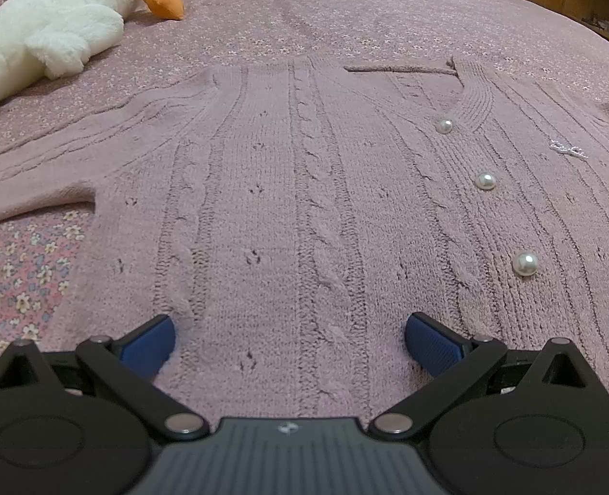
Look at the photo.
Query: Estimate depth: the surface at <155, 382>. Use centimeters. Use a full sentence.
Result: Measured from the camera, the surface at <155, 382> is 12.1 centimeters away.
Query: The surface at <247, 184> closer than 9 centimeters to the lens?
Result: Nope.
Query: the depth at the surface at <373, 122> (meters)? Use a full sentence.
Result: The surface at <373, 122> is at a depth of 0.248 meters.
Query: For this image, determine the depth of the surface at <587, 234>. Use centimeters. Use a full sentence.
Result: The surface at <587, 234> lies at roughly 17.1 centimeters from the camera.
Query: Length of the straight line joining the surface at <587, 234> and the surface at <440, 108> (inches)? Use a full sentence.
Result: The direct distance between the surface at <587, 234> and the surface at <440, 108> works out to 6.4 inches.
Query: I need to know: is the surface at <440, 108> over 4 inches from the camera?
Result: Yep.
